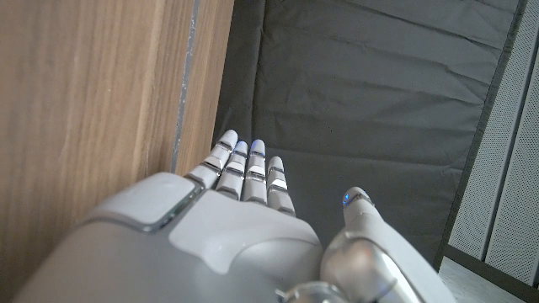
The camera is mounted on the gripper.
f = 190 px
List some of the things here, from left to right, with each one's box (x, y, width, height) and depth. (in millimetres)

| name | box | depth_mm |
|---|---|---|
| brown wooden panel | [176, 0, 57, 174] | 307 |
| dark gray fabric sheet | [214, 0, 304, 261] | 545 |

